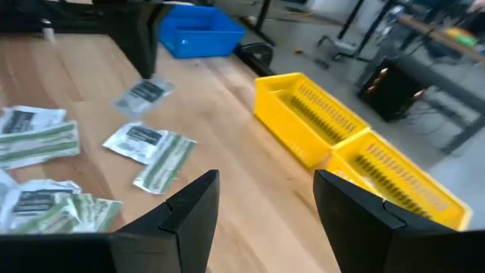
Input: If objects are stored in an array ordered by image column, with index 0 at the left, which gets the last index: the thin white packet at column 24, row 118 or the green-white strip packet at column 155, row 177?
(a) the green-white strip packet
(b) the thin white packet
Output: a
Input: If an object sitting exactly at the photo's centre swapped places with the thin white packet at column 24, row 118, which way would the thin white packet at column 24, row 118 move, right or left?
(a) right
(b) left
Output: a
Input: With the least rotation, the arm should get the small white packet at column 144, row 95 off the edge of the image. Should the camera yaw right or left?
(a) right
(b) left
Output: a
